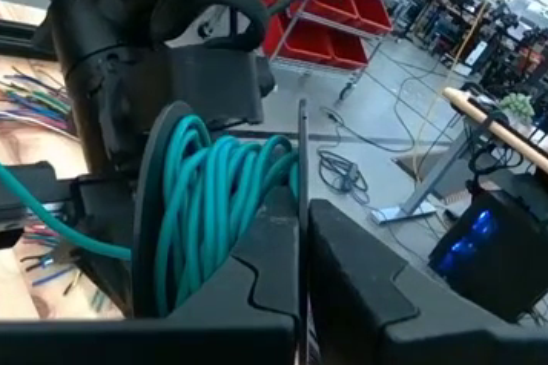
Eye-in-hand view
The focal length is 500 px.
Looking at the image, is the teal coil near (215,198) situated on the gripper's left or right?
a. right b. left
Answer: b
